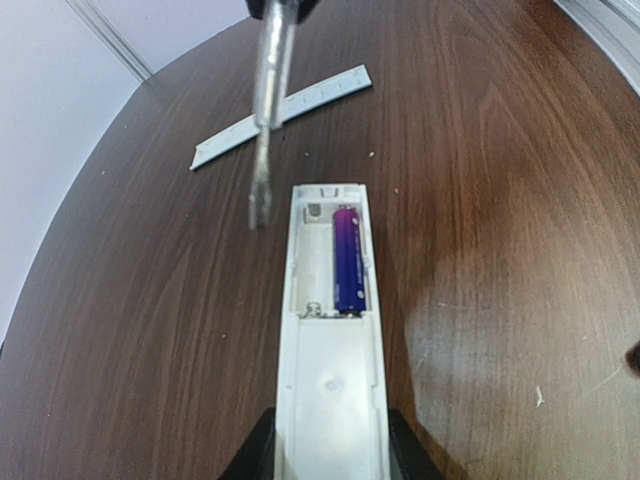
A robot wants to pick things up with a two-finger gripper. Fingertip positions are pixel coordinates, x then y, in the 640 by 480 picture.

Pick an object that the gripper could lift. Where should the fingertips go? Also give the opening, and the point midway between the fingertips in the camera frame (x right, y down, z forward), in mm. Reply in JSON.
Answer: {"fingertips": [[251, 236], [304, 181]], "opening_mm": 38, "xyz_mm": [-25, -20, 165]}

